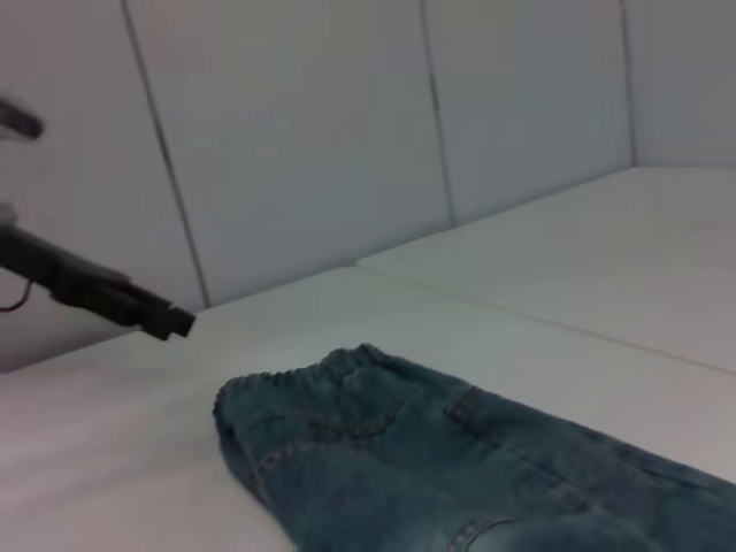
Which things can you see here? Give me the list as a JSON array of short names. ["blue denim garment", "white surface", "panelled wall", "black gripper parts"]
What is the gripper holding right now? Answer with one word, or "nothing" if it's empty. Nothing
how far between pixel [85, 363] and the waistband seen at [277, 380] 31.5 centimetres.
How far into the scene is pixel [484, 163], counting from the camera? 106.3 centimetres.
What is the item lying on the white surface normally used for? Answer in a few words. Being worn as clothing
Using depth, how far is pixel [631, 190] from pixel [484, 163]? 22.9 centimetres.
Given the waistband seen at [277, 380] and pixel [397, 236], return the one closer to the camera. The waistband seen at [277, 380].
